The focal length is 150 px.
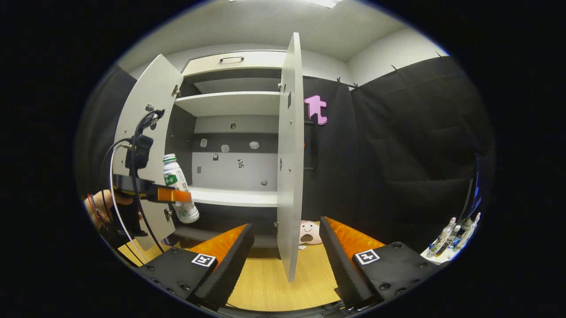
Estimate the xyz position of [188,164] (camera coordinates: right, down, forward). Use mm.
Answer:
(-548, 10, 684)

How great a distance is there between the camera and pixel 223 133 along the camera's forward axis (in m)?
0.778

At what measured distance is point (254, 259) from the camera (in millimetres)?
570

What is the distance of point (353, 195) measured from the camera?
1.105m

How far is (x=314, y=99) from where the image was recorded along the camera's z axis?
1085 mm

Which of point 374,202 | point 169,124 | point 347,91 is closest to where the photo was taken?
point 169,124

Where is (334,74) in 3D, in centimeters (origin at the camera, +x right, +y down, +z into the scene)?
(84.1, -163.2, 178.8)

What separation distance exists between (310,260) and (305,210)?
52.4cm

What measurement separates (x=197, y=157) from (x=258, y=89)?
1.983ft

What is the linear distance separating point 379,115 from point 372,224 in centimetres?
106.8

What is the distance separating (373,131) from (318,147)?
52.6 centimetres

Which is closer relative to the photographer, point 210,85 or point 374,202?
point 210,85

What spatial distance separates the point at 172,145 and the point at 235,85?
0.520m

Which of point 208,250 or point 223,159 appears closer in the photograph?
point 208,250

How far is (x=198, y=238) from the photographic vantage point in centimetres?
49.1

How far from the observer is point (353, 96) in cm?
116.7

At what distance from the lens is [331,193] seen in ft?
3.560

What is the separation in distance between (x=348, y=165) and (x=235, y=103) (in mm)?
984

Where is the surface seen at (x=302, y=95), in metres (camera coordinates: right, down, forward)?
(0.037, -0.153, 0.252)

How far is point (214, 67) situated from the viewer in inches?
19.10

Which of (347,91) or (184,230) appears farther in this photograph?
(347,91)

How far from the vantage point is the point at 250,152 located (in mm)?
804

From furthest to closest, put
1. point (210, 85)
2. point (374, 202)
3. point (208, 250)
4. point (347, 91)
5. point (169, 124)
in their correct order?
point (347, 91) > point (374, 202) > point (210, 85) > point (169, 124) > point (208, 250)
